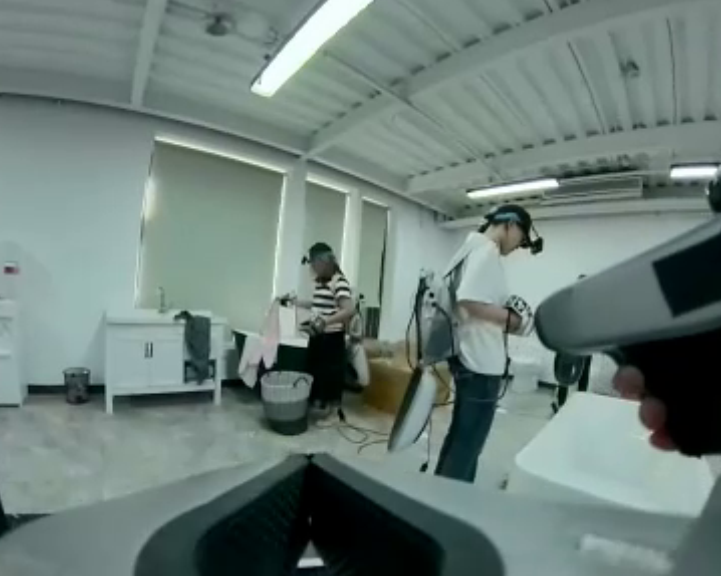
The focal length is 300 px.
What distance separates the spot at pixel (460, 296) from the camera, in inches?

roughly 47.5 inches

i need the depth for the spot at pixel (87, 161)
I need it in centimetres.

roughly 182.9 centimetres

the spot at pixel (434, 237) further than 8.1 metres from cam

no

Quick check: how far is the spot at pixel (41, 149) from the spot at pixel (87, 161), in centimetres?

roughly 42.4 centimetres

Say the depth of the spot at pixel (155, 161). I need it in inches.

roughly 90.0 inches

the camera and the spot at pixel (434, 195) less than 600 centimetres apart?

yes

